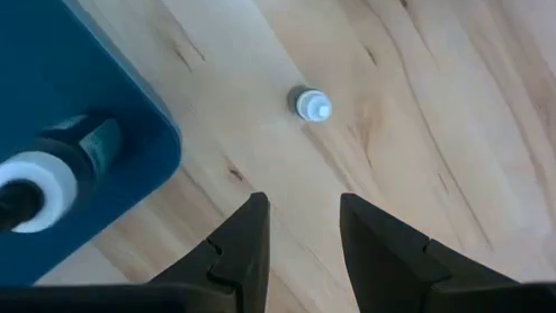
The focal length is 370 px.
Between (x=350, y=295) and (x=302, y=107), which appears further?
(x=350, y=295)

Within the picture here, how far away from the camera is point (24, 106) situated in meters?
0.204

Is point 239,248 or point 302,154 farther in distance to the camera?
point 302,154

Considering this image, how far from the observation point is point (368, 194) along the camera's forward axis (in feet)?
0.863

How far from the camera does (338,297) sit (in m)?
0.281

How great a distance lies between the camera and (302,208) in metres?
0.256

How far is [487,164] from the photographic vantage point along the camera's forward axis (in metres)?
0.276

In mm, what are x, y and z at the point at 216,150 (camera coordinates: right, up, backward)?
(-39, 4, -233)

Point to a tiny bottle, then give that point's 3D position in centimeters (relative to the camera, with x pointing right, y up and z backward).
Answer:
[311, 106], at (1.8, 2.7, -20.0)

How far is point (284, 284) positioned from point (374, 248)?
202 millimetres

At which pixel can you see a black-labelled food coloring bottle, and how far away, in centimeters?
(45,173), 12.6 centimeters

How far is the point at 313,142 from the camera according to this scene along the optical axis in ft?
0.803

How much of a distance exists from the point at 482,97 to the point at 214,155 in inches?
7.58

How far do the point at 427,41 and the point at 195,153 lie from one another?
169 millimetres

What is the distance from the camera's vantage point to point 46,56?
7.89 inches

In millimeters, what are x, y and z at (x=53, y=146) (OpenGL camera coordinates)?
(-86, 4, -138)

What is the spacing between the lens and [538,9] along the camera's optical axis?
252 mm

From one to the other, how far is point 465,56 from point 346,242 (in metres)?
0.208

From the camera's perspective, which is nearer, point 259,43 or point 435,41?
point 259,43
